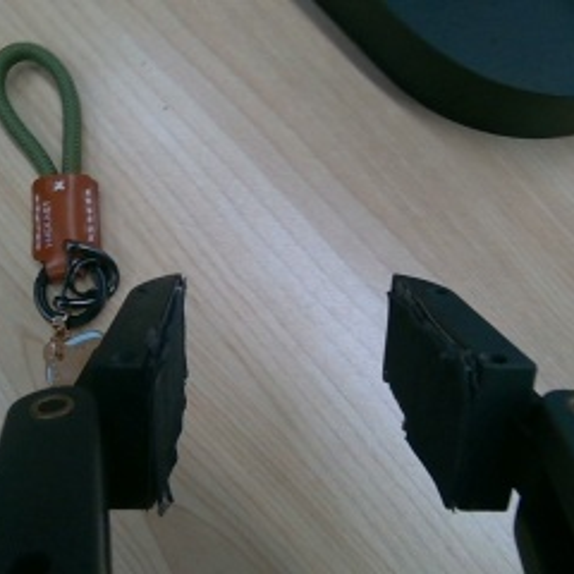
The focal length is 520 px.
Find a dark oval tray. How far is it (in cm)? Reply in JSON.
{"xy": [536, 68], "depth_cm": 21.4}
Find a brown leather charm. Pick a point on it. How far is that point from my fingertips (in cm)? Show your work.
Where the fingertips would meet: pixel (284, 316), depth: about 11.2 cm
Brown leather charm: pixel (65, 192), depth: about 19.4 cm
Ahead = object depth - fingertip depth = 19.4 - 11.2 = 8.2 cm
Right of the fingertips: about -7.5 cm
Down from the fingertips: about -4.2 cm
Straight-line distance = sqrt(ahead^2 + right^2 + down^2) = sqrt(8.2^2 + (-7.5)^2 + (-4.2)^2) = 11.9 cm
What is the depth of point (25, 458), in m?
0.06
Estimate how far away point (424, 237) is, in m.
0.20
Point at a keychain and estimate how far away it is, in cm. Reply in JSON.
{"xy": [77, 281], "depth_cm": 19.5}
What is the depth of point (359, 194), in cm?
20.5
